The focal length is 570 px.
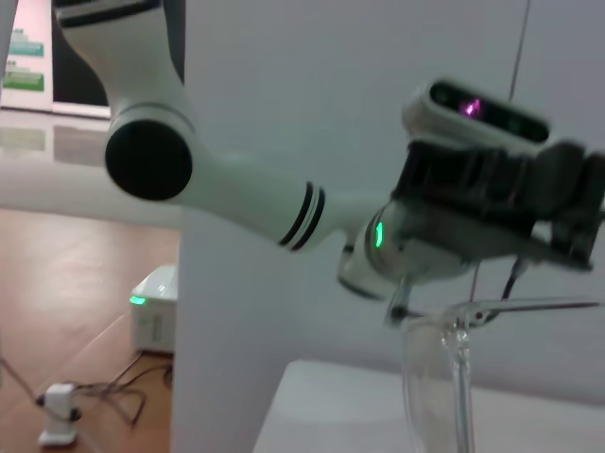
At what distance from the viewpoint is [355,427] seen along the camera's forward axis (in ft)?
2.127

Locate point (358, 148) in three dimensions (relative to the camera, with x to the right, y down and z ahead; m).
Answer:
(0.062, -0.098, 0.707)

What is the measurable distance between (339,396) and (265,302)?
0.166 meters

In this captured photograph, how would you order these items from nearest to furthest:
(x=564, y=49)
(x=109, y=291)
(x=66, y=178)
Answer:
1. (x=564, y=49)
2. (x=109, y=291)
3. (x=66, y=178)

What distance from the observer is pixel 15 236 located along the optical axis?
3.330 m

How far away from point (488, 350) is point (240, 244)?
356 millimetres

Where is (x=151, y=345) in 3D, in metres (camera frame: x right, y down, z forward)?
(-0.623, 0.469, 2.281)

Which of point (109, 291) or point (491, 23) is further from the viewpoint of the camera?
point (109, 291)

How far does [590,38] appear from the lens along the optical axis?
0.633m

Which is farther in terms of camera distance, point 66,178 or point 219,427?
point 66,178

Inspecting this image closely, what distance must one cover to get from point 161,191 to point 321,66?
0.360m

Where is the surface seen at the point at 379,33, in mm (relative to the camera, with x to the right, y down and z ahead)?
(81, -225, 664)

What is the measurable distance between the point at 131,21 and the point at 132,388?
1.876 m

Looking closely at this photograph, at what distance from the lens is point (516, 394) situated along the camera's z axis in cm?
75.6

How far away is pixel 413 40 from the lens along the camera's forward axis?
0.661 metres

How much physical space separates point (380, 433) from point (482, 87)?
16.21 inches

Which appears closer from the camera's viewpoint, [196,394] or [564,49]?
[564,49]

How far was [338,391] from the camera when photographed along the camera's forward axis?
72.4 centimetres

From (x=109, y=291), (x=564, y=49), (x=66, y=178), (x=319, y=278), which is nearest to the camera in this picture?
(x=564, y=49)

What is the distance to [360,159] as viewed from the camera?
71.1cm

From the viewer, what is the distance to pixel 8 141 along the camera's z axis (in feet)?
16.266

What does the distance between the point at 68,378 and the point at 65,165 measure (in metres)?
3.075

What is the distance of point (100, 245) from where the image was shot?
10.870 ft
